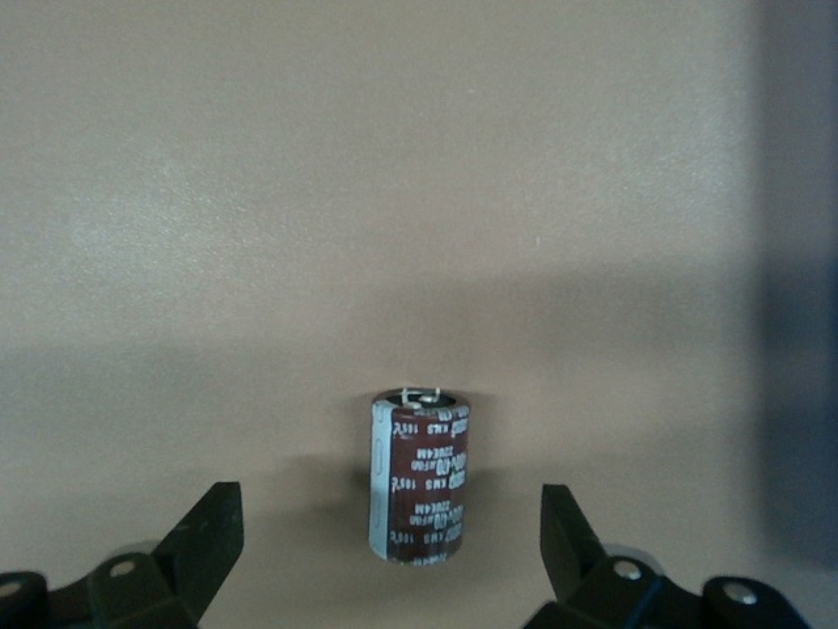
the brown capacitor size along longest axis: 5.1 cm.
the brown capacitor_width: 2.8 cm.
